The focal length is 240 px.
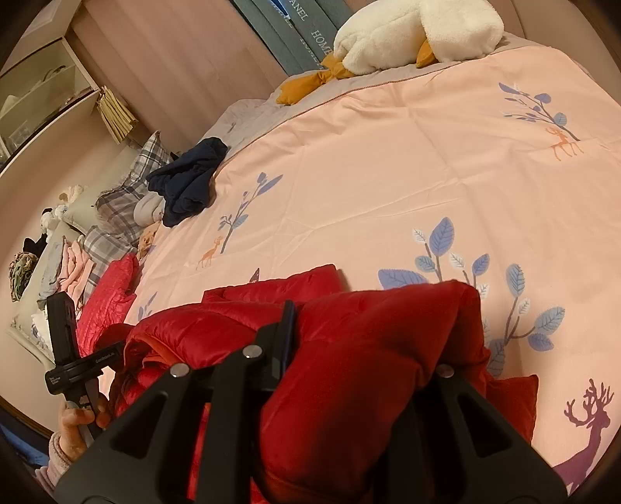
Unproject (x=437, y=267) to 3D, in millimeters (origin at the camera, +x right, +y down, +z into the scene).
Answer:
(106, 17, 182)

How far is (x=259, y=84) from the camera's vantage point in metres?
1.038

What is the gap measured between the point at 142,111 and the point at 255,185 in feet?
4.610

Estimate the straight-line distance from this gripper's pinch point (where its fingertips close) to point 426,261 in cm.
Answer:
12.0

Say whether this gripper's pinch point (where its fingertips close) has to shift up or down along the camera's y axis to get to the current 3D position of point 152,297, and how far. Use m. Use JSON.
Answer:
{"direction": "down", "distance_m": 0.086}

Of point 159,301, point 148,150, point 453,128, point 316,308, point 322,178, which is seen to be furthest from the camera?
point 148,150

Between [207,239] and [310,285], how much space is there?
355mm

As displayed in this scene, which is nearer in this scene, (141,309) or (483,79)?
(483,79)

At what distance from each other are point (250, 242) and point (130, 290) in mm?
538

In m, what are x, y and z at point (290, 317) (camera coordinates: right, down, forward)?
(-0.009, 0.030, 0.099)

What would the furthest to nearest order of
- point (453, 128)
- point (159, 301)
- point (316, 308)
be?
point (159, 301)
point (453, 128)
point (316, 308)

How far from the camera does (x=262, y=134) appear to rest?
53.8 centimetres

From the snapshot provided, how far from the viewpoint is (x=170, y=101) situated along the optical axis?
1093 millimetres

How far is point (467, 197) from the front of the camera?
20.3 cm

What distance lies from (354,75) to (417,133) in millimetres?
329

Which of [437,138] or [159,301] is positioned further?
[159,301]

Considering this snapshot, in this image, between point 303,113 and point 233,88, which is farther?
point 233,88

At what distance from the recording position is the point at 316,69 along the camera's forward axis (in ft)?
3.098

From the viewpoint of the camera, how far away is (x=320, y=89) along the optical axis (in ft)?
1.915

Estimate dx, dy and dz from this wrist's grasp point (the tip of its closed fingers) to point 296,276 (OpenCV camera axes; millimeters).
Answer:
(-16, -7, 109)

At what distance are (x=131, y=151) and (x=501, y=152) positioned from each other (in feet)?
6.202

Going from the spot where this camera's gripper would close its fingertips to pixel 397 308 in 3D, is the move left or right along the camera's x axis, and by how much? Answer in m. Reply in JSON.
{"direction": "right", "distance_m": 0.029}

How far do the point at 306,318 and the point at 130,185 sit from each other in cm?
124.9

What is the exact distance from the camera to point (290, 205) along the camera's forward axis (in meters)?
0.376

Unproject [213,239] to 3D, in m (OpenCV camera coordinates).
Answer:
(-0.201, -0.017, 0.465)

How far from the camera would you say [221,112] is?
1176mm

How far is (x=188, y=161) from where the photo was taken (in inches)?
23.52
